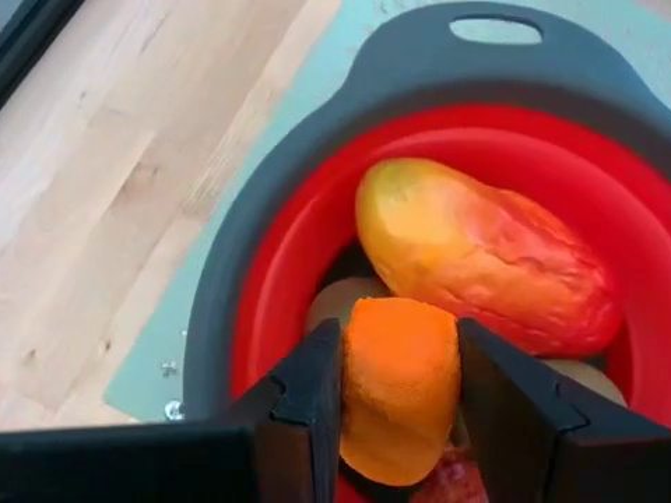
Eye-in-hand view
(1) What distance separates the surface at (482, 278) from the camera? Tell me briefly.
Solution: 144 millimeters, roughly.
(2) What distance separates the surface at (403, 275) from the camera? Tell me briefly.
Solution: 147 millimeters, roughly.
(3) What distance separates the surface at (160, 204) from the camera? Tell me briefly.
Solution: 362 millimeters, roughly.
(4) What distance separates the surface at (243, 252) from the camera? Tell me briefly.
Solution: 129 millimeters, roughly.
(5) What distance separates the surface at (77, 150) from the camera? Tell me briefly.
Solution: 365 millimeters, roughly.
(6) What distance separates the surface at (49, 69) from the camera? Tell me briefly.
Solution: 376 millimeters, roughly.
